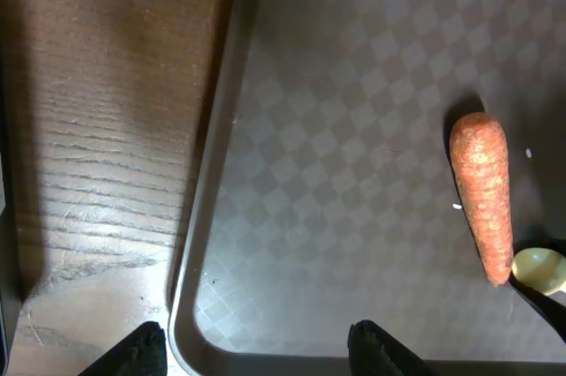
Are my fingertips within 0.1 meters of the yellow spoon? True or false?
False.

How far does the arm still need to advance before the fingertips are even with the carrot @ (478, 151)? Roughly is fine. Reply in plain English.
Depth-wise, along the approach, the carrot lies in front of the fingers by 0.11 meters.

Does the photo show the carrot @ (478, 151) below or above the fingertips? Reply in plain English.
In the photo, the carrot @ (478, 151) is above the fingertips.

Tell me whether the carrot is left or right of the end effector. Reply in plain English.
In the photo, the carrot is found to the right of the gripper.

